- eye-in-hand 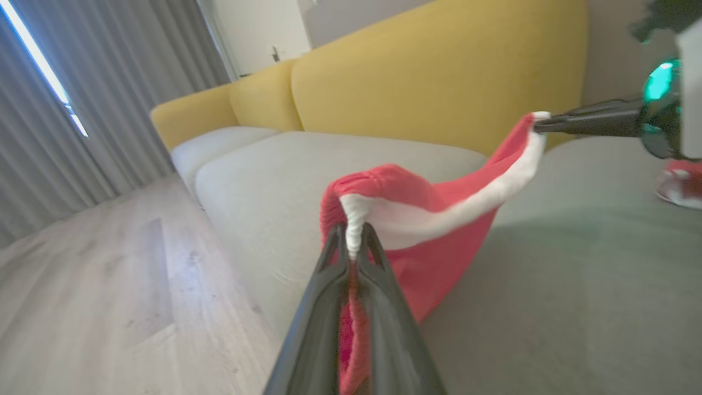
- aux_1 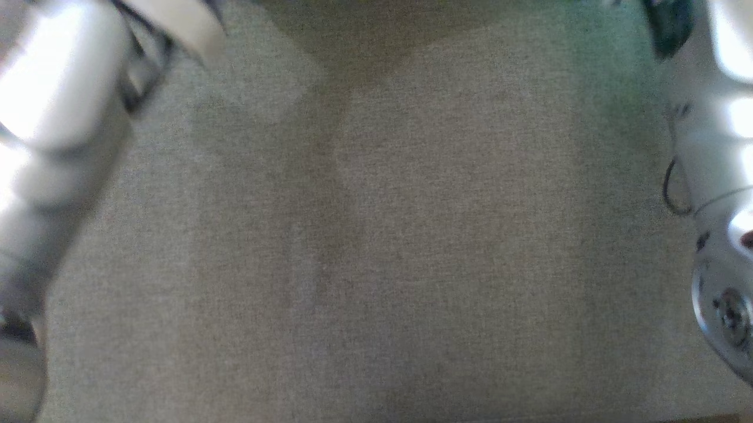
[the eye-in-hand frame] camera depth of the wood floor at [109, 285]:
118.3 centimetres
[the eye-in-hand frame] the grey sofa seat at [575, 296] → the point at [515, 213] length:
15.0 centimetres
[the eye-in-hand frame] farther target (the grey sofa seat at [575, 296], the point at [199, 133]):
the point at [199, 133]
